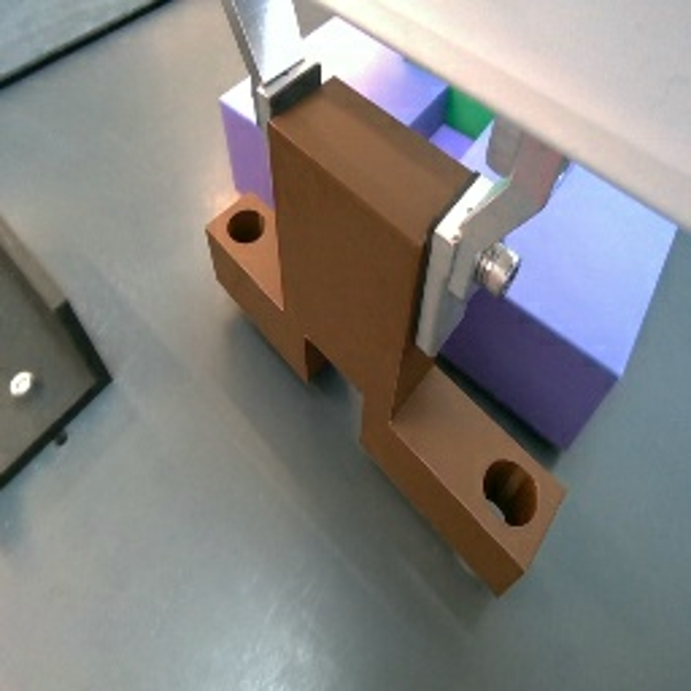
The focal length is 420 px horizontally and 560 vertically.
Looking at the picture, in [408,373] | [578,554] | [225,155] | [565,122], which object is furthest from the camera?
[225,155]

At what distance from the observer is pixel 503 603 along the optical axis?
0.559 ft

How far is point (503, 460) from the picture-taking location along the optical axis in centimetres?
15.5

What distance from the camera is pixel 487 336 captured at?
0.627 ft

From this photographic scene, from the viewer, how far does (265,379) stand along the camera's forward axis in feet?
0.718

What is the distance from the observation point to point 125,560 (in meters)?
0.178

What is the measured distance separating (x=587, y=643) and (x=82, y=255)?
30.4 centimetres

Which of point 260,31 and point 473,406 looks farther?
point 473,406

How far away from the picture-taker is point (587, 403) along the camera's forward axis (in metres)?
0.171

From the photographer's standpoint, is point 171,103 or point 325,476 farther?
point 171,103

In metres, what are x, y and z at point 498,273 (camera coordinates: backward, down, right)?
(-0.105, -0.013, 0.040)

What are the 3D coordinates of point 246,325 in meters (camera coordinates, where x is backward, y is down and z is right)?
(-0.235, -0.008, -0.051)

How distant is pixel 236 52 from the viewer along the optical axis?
0.376 m

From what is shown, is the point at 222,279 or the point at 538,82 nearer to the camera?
the point at 538,82

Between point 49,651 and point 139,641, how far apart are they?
3.4 cm

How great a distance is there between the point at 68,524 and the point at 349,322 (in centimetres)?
14.5

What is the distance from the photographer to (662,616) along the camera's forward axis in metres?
0.168

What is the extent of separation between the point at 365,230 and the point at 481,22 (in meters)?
0.053

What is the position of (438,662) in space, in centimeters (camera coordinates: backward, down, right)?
(-16.1, 9.2, 3.9)

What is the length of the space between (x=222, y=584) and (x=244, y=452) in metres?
0.045

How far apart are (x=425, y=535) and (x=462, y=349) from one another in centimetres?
6.9

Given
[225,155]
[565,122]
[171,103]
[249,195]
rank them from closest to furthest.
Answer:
[565,122] < [249,195] < [225,155] < [171,103]

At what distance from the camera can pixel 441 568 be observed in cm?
17.7
